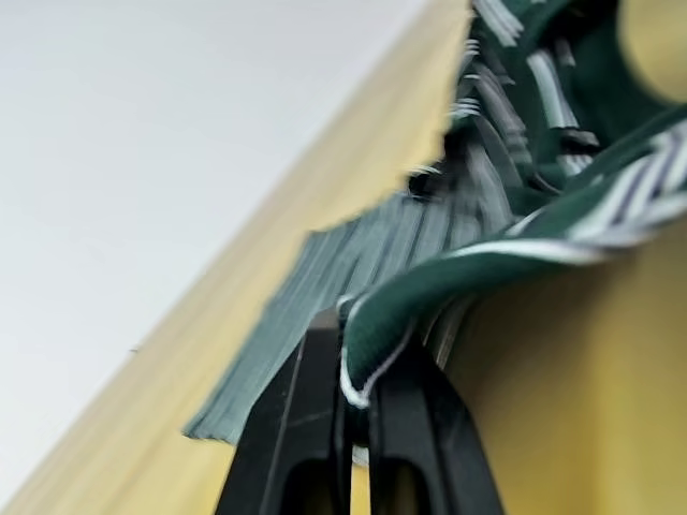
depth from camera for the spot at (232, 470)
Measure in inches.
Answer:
It's roughly 2.2 inches from the lens.
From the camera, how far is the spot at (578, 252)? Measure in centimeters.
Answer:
I'd say 6.3 centimeters.
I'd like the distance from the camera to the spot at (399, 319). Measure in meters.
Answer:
Maybe 0.065 meters.
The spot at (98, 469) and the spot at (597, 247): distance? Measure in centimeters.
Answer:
Estimated: 54.0 centimeters.
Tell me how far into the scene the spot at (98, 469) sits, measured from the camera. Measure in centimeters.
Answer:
Estimated at 39.3 centimeters.
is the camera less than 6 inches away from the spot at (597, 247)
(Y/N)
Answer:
Y.
